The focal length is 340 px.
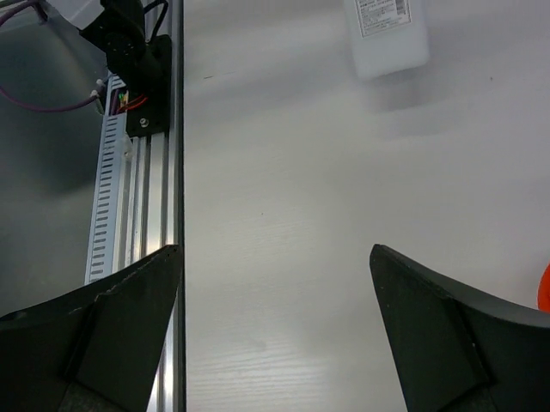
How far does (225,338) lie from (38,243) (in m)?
0.325

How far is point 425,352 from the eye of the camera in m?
0.097

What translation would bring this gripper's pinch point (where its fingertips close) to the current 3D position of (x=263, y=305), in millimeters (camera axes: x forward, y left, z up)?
(236, 16, -90)

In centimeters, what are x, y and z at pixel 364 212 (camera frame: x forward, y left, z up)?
(40.1, -10.3, -0.3)

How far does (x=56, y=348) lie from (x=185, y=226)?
38.5 cm

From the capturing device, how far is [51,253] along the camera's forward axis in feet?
1.560

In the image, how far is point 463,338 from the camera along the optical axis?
0.077 m

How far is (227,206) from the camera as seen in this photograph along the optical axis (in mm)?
441

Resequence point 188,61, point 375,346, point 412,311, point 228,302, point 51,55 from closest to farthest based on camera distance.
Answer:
point 412,311
point 375,346
point 228,302
point 188,61
point 51,55

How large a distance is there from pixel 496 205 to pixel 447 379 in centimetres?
35.4

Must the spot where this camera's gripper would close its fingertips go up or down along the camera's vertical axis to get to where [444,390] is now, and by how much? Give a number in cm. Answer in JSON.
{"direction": "down", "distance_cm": 2.7}

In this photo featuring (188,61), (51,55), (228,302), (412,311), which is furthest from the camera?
(51,55)

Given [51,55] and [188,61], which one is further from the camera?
[51,55]

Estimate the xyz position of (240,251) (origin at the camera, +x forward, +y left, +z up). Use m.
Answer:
(0.415, 0.047, -0.052)

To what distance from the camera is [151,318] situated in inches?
4.59

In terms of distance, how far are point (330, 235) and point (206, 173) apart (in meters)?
0.192

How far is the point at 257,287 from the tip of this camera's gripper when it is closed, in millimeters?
257

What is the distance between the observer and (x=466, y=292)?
0.092 metres

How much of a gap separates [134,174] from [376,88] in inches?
14.40

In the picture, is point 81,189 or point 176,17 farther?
point 176,17

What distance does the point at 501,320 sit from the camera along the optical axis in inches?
2.64

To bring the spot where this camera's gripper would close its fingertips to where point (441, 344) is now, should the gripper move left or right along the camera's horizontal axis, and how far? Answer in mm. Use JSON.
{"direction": "right", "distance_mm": 44}

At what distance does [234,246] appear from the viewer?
0.419 m

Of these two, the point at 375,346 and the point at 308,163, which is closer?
the point at 375,346

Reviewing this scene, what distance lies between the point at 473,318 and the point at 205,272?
0.370 metres

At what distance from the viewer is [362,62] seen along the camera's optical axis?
14.95 inches

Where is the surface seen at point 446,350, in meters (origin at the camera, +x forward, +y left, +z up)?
(0.085, -0.043, -0.036)
